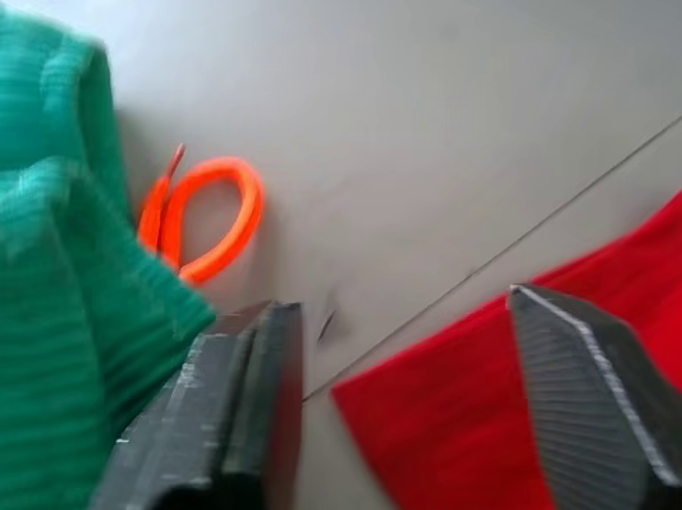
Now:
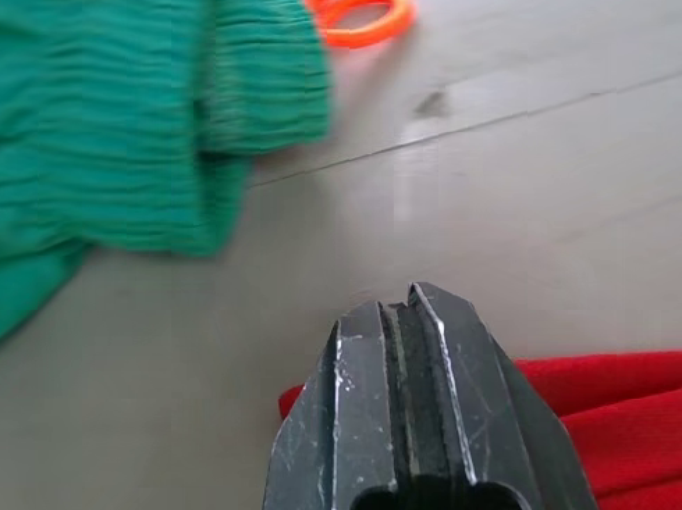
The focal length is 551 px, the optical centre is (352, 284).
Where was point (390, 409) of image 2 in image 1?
on the gripper
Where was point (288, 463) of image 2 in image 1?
on the gripper
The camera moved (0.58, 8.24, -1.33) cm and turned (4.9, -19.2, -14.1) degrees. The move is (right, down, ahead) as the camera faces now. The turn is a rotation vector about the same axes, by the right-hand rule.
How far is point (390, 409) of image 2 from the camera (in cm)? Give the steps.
Match in image 1: it moves with the camera, so can't triangulate
Depth ~ 6.2 cm
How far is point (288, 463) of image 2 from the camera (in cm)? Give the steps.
Match in image 1: it moves with the camera, so can't triangulate
Depth ~ 6.1 cm
